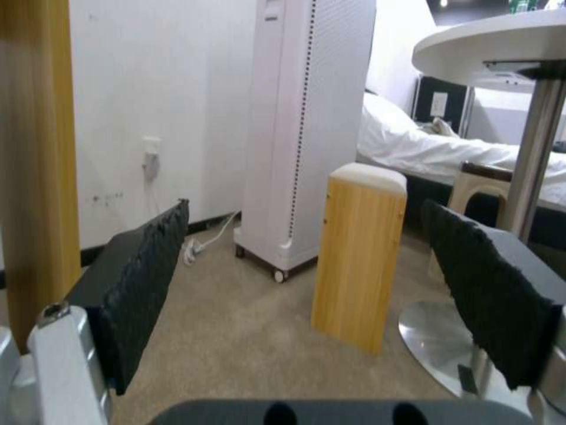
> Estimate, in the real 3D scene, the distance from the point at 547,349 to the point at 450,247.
Estimated: 3.7 cm.
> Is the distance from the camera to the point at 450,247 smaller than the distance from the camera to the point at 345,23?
Yep.
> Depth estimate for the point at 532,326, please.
Estimated at 7.5 cm.
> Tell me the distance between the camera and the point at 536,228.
It's roughly 169.9 cm from the lens.
